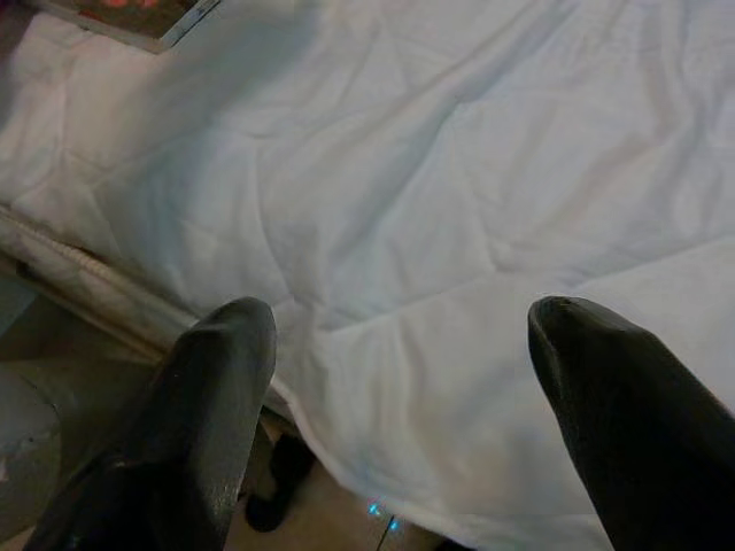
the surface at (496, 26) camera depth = 25.3 centimetres
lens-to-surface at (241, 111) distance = 25.9 centimetres
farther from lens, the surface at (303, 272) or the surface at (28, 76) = the surface at (28, 76)
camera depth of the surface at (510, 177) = 21.6 centimetres
